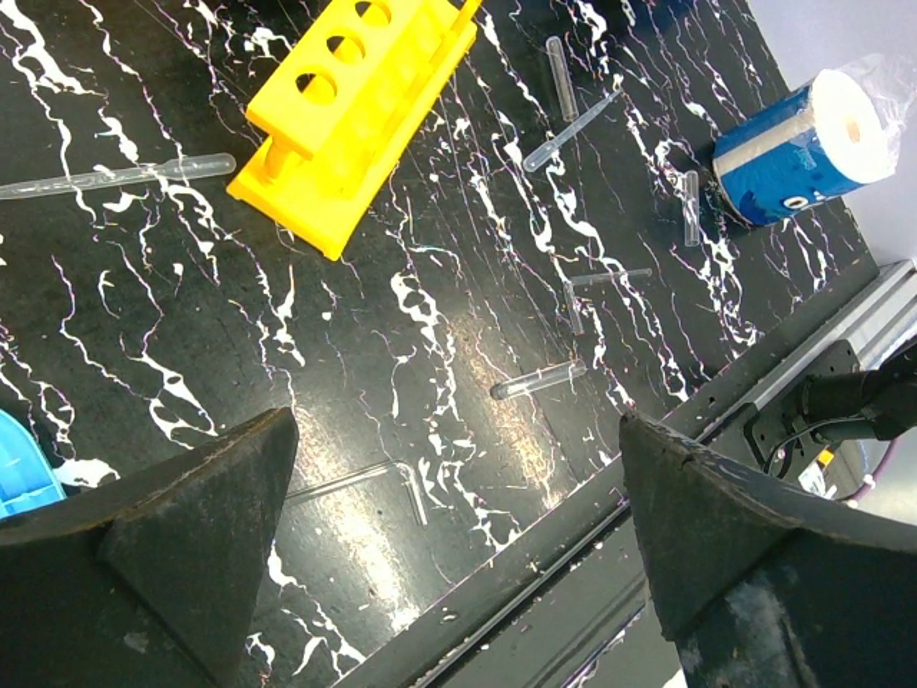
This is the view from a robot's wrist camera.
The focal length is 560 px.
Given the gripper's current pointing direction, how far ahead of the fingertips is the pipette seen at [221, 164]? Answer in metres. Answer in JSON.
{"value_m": 0.231}
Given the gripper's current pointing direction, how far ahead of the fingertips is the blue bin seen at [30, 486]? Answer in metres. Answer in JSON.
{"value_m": 0.040}
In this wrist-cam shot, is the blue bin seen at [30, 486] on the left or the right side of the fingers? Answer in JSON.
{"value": "left"}
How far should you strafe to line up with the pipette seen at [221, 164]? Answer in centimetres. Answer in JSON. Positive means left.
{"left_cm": 14.9}
